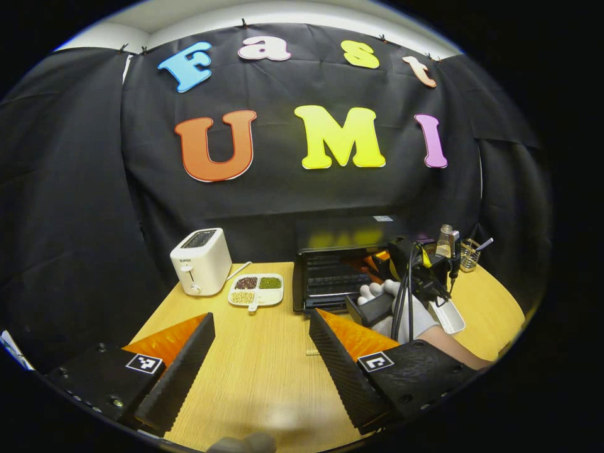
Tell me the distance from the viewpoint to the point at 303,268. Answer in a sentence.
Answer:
The photo places the point at 303,268 at a depth of 42.0 centimeters.
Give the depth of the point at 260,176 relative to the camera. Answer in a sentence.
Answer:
In camera coordinates, the point at 260,176 has a depth of 71.0 centimeters.
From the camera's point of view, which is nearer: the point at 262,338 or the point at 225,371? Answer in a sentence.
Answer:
Looking at the point at 262,338 and the point at 225,371, what sits nearer the lens is the point at 225,371.
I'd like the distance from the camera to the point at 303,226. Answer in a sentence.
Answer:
In camera coordinates, the point at 303,226 has a depth of 55.8 centimeters.
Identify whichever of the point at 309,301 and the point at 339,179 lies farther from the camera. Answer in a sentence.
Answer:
For the point at 309,301 versus the point at 339,179, the deeper object is the point at 339,179.
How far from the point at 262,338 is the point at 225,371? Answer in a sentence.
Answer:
The 3D distance between the point at 225,371 and the point at 262,338 comes to 12.7 centimeters.
